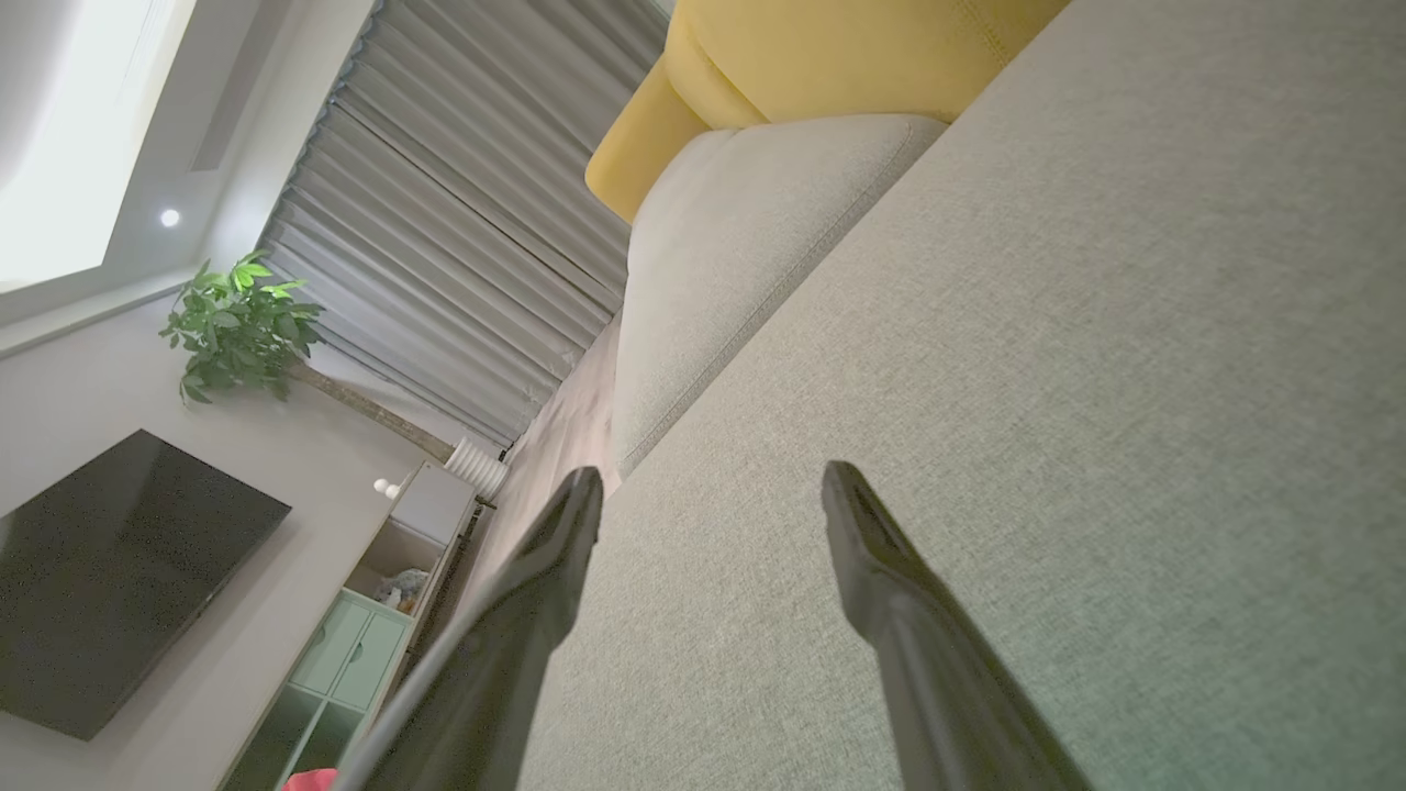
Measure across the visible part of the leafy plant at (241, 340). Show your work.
Physical span ≈ 68.1 cm
Opposite edges: (238, 261), (243, 384)
Apparent span = √((243 − 238)² + (384 − 261)²) = 123 px
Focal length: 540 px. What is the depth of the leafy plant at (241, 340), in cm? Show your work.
Depth = focal length × physical span ÷ apparent span = 540 × 68.1 ÷ 123 = 299.0 cm
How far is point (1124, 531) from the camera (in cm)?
14.6
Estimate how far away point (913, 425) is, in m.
0.224
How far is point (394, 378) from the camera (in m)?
3.920
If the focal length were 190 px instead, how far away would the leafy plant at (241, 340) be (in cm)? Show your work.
Depth = focal length × physical span ÷ apparent span = 190 × 68.1 ÷ 123 = 105.2 cm
